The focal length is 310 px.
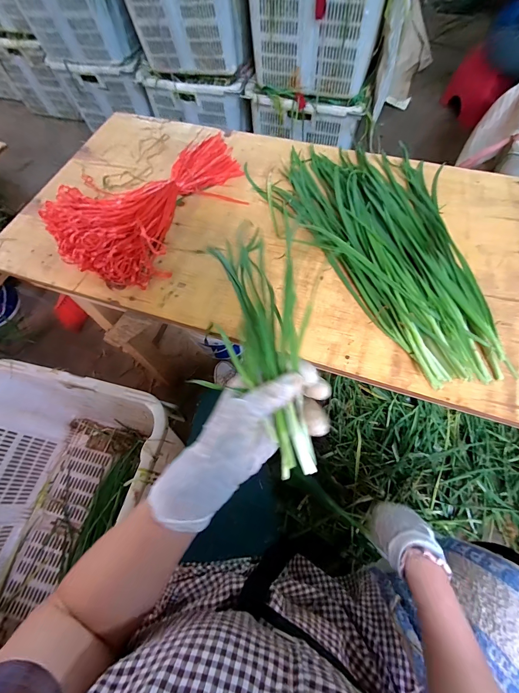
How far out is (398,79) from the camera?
2.019 meters

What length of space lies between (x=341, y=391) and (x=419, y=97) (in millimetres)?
2114

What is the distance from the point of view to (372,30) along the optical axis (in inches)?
40.10

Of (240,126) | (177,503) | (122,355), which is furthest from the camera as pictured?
(240,126)

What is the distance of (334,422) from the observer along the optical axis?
36.91 inches

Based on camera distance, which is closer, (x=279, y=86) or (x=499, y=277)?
(x=499, y=277)

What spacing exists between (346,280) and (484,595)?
0.485 metres

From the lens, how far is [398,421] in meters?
0.898

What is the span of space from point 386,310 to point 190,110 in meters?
1.510

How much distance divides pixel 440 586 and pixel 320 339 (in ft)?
1.016

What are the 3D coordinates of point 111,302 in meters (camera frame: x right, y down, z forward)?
(-0.225, -0.066, 0.465)

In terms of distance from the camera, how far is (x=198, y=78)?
1.395m

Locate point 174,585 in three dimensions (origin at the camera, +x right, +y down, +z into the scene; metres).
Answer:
(-0.112, 0.314, 0.405)

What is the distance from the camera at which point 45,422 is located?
895mm

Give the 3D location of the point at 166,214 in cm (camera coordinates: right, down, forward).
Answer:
(-15.4, -22.0, 51.0)

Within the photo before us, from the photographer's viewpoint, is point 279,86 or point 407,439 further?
point 279,86

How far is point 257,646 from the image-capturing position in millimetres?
242

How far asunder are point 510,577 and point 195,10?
1.814 meters

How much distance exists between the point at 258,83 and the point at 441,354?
1.395m

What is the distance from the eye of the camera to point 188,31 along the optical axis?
1187 mm

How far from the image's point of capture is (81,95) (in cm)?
164.4

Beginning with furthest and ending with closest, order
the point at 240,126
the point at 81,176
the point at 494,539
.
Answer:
1. the point at 240,126
2. the point at 494,539
3. the point at 81,176

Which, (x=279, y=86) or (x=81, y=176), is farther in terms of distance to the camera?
(x=279, y=86)
